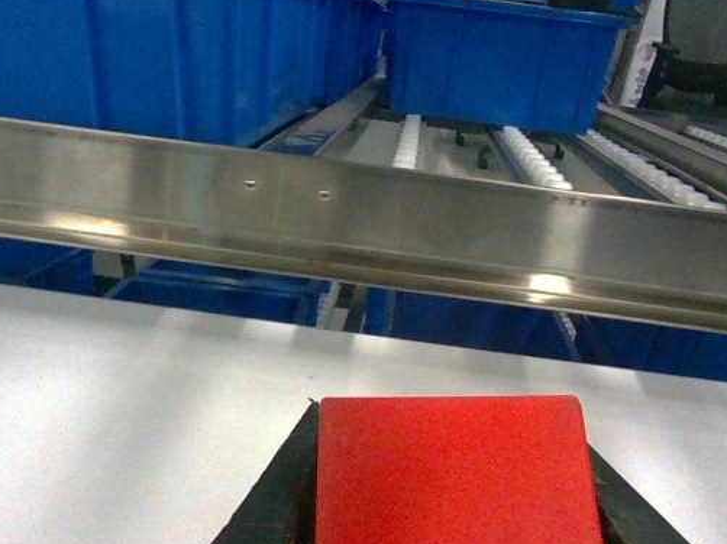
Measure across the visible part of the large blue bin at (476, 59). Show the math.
Real size ~ 33.2 cm
Edges: (387, 48), (604, 76)
Apparent size = sqrt((604 - 387)**2 + (76 - 48)**2) = 219 px
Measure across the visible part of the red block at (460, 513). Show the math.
Real size ~ 3.5 cm
Edges: (317, 513), (597, 513)
Apparent size = 597 - 317 = 280 px
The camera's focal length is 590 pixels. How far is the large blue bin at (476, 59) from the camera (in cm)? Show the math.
Depth = focal length * real size / apparent size = 590 * 33.2 / 219 = 89.4 cm
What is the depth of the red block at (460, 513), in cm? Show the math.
Depth = focal length * real size / apparent size = 590 * 3.5 / 280 = 7.4 cm
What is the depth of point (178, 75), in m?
0.424
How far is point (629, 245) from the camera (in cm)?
45.0
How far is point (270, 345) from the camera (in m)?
0.531
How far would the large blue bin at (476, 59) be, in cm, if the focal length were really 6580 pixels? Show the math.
Depth = focal length * real size / apparent size = 6580 * 33.2 / 219 = 997.5 cm
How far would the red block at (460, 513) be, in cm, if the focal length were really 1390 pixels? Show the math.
Depth = focal length * real size / apparent size = 1390 * 3.5 / 280 = 17.4 cm
